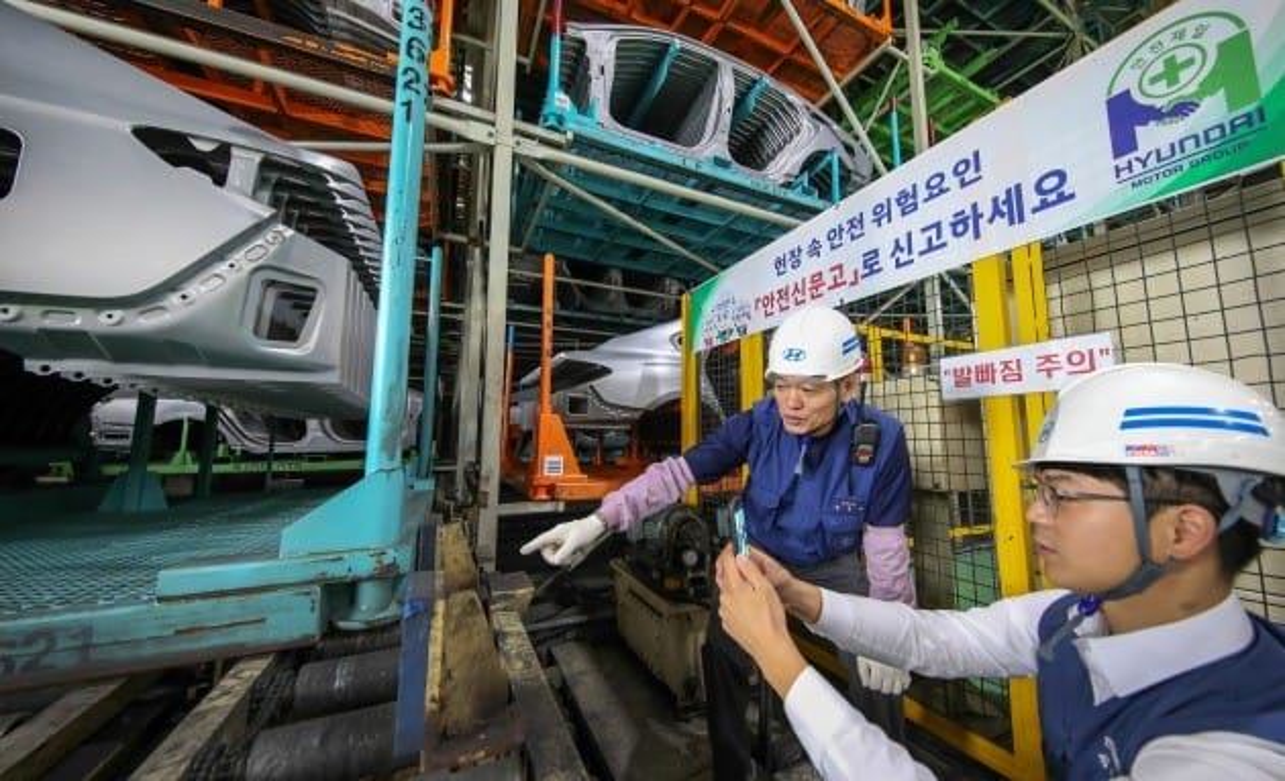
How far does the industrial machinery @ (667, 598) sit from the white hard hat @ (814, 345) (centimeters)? 85.8 cm
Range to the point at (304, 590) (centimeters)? 82.0 cm
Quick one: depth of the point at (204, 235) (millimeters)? 967 mm
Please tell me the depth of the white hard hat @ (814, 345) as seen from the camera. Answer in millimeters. 1246 mm
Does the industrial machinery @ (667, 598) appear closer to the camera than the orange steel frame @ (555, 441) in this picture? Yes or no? yes
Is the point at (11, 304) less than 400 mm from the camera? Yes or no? no
